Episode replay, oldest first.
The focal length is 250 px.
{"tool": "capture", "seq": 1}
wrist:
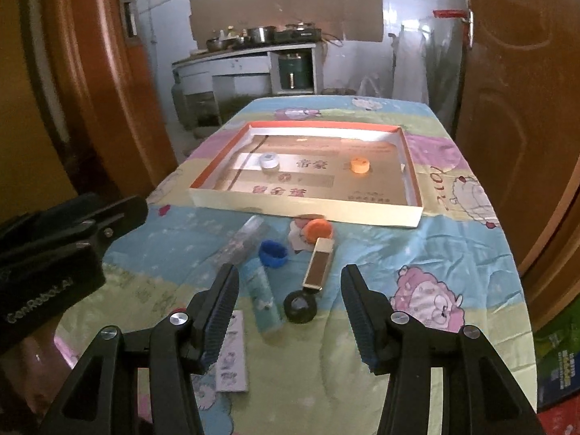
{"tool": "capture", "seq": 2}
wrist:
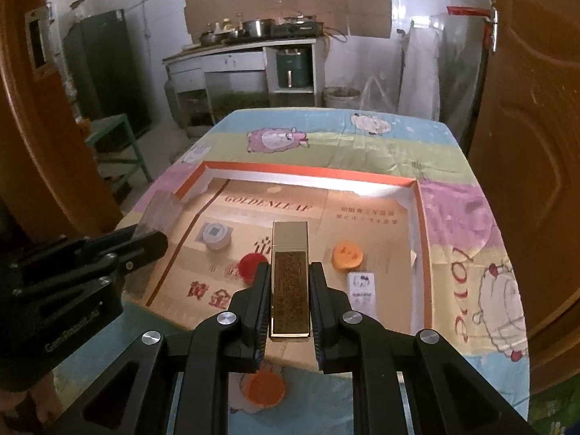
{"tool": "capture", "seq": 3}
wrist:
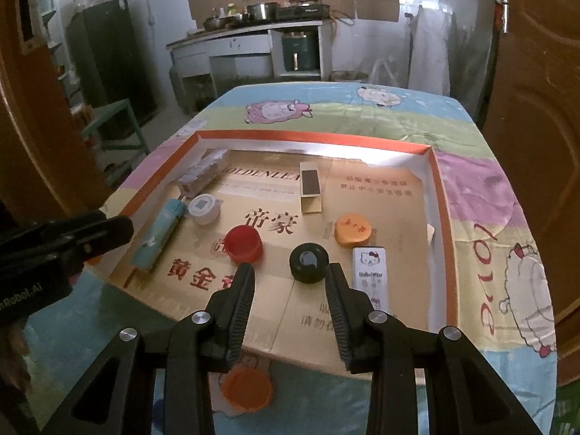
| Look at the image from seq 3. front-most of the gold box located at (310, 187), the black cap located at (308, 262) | the black cap |
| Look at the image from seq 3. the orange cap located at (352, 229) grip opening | 3.0 cm |
